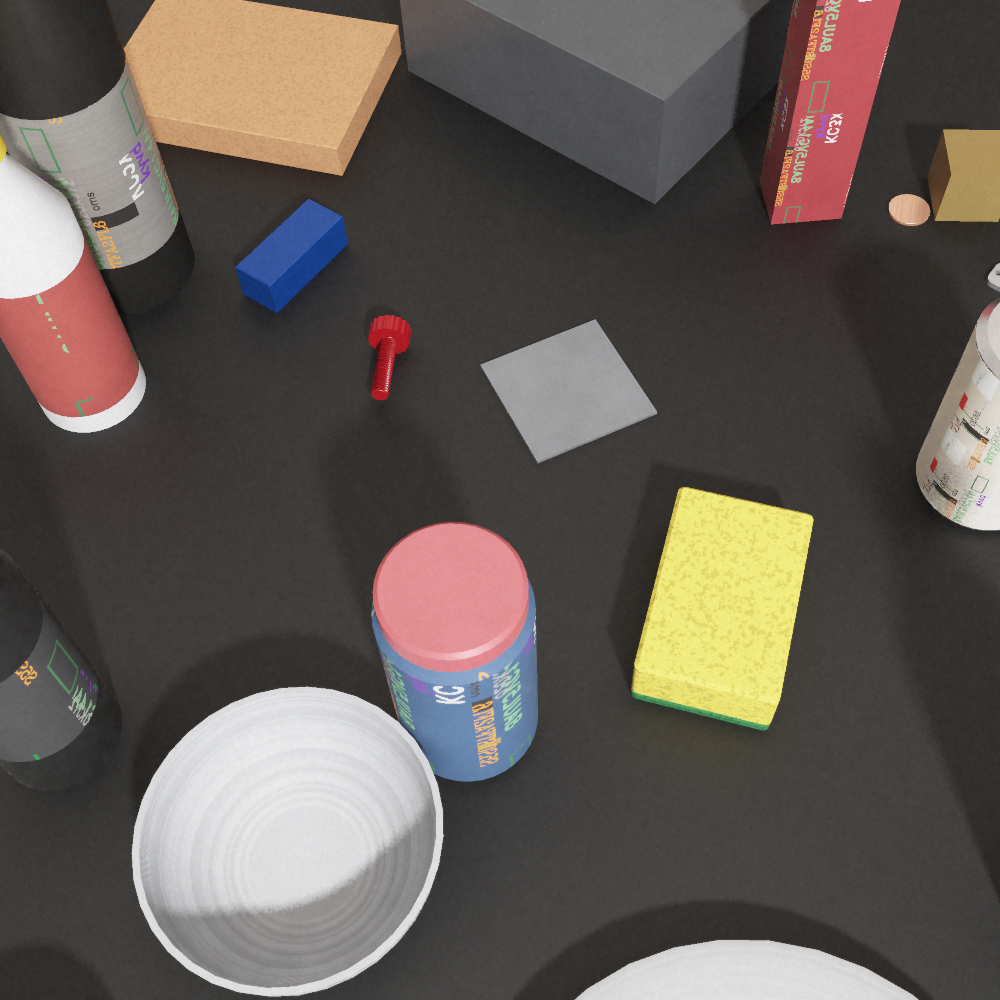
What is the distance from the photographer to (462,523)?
52.0 centimetres

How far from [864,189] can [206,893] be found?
1.853ft

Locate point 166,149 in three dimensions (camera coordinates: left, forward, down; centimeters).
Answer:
(22.0, 83.8, -23.1)

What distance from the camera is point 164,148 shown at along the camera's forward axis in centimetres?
83.9

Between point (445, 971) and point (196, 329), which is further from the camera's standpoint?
point (196, 329)

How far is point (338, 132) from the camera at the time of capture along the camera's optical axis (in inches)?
31.76

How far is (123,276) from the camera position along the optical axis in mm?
738

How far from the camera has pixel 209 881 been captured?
574 millimetres

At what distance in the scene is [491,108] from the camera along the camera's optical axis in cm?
83.8

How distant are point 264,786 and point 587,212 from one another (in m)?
0.41

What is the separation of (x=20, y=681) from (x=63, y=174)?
287mm

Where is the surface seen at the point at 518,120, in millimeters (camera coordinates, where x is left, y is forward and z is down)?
(-12, 828, -247)

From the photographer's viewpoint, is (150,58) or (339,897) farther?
(150,58)

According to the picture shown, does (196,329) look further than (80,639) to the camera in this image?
Yes

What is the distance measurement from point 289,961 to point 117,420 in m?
0.32

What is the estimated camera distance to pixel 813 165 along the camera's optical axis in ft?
2.44

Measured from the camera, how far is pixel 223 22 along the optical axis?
86.7 centimetres
